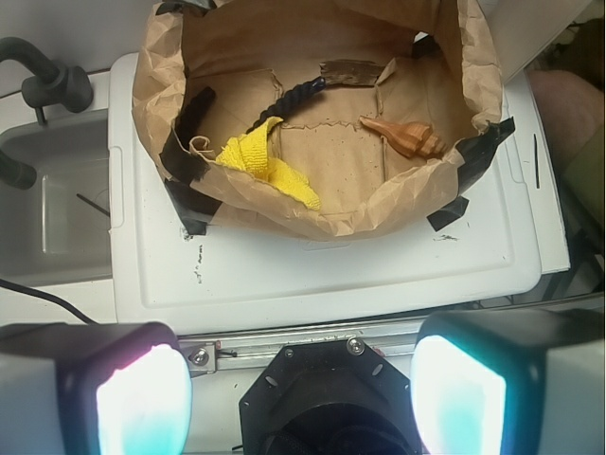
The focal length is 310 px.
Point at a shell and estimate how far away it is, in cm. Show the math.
Position in the image: (406, 135)
Edge pixels: (401, 154), (403, 123)
Size in pixels = sqrt((403 - 401)**2 + (154 - 123)**2) = 31 px
True size ~ 2.8 cm
Depth = focal length * true size / size in pixels = 310 * 2.8 / 31 = 28.0 cm
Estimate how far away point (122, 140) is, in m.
0.309
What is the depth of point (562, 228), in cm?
30.0
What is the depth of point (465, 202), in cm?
29.2
